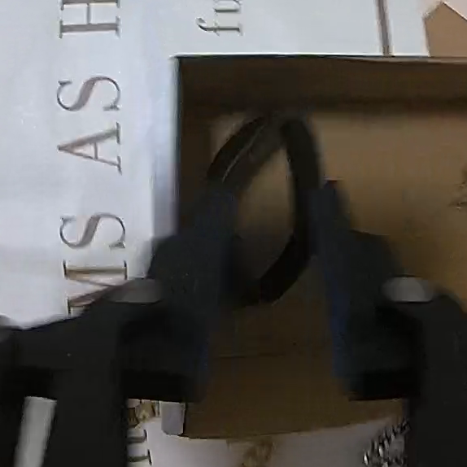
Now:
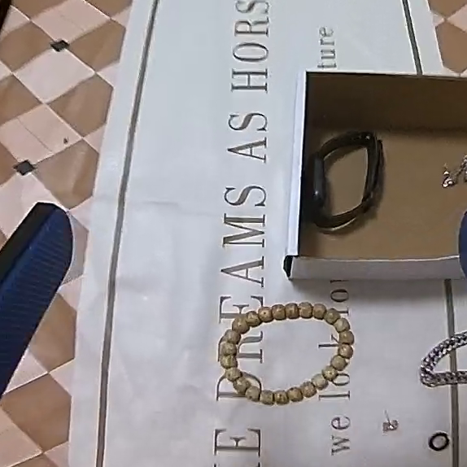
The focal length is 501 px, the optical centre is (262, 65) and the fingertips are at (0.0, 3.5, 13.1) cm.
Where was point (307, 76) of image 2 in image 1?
[179, 61]
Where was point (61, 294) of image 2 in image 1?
out of view
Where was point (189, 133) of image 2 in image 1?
out of view
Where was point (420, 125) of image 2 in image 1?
[374, 97]
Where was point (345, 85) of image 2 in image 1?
[249, 65]
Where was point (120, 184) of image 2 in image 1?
out of view
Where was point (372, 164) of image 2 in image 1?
[298, 185]
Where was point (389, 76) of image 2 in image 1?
[328, 55]
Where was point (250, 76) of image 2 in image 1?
[91, 6]
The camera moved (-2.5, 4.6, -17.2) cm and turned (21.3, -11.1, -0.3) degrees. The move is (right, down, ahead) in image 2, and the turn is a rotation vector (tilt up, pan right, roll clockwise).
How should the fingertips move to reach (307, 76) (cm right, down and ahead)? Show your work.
In image 1: (179, 61)
Lens distortion: small
Without the rotation = (179, 61) rotated by (-21.3, 11.1, 0.3) degrees = (275, 255)
Shift in y = 255 - 76 = 179 px
Pixels from centre = 255 - 65 = 190 px
Depth = (focal length * move down - pixels from centre * move ahead) / shift = (501 * 4.6 - 190 * (-17.2)) / 179 = (2304.6 - (-3268)) / 179 = 5572.6 / 179 = 31.1 cm
Right of the camera = (x - centre x) * depth / focal length = (307 - 262) * 31.1 / 501 = 2.8 cm
Down from the camera = (y - centre y) * depth / focal length = (76 - 65) * 31.1 / 501 = 0.7 cm
From the fingertips = (right, down, depth) - fingertips = (2.8, 0.7, 31.1) - (0.0, 3.5, 13.1) = (2.8, -2.8, 18.0) cm
Between the fingers? no
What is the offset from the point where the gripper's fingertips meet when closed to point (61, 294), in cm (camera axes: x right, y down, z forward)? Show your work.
In image 1: out of view, so can't triangulate
Depth by eye ~ 29.4 cm
Right of the camera ~ -13.7 cm
Down from the camera ~ 15.6 cm
From the fingertips = (right, down, depth) - fingertips = (-13.7, 15.6, 29.4) - (0.0, 3.5, 13.1) = (-13.7, 12.1, 16.3) cm
Between the fingers? no
